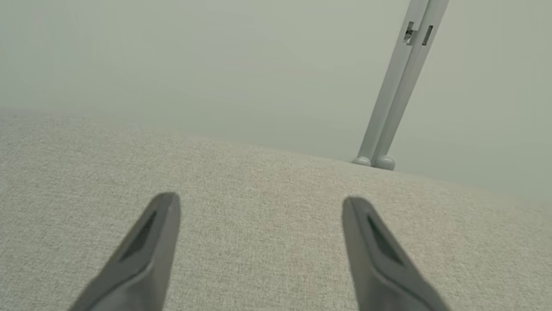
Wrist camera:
The spot at column 120, row 202: how much farther than the spot at column 71, row 270? Use a full sentence.
The additional distance from the camera to the spot at column 120, row 202, beyond the spot at column 71, row 270, is 7 cm.
Tell me the distance from the viewpoint to the spot at column 354, row 29. Use a full sentence.
Measured from the camera, the spot at column 354, row 29 is 70 cm away.
What is the distance between the camera and the spot at column 527, row 12? Use a full sentence.
The spot at column 527, row 12 is at a depth of 71 cm.
